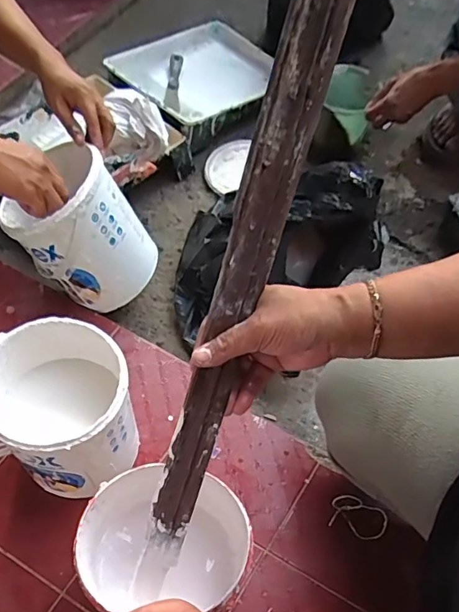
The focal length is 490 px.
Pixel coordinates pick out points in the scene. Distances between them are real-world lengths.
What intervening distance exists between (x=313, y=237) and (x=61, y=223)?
0.391m

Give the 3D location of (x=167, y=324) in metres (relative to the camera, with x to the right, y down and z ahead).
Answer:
(-0.114, 0.049, 0.891)

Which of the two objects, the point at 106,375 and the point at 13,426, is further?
the point at 106,375

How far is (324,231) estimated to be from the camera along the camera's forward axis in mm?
861

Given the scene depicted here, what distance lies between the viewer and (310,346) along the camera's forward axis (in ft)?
1.340

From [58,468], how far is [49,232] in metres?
0.346

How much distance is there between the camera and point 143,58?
4.169 feet

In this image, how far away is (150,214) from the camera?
3.439ft

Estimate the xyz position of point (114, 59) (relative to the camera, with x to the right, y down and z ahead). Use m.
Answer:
(-0.245, -0.461, 1.190)

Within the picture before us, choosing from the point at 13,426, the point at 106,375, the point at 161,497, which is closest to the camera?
the point at 161,497

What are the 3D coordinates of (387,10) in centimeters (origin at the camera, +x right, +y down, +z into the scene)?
(34.5, -61.1, 140.4)

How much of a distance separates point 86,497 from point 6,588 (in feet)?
0.524

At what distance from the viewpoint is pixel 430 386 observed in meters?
0.516

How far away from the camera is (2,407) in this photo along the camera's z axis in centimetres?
53.8

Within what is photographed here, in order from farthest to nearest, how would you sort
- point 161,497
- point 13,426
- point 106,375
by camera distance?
point 106,375, point 13,426, point 161,497

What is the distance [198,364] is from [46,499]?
394 millimetres

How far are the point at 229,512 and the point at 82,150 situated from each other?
56.7cm

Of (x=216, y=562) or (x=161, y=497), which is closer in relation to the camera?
(x=161, y=497)

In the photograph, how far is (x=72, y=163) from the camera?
80.9cm

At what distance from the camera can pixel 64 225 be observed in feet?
2.423

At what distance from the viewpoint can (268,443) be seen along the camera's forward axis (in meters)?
0.720

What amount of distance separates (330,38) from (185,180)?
71.5 centimetres
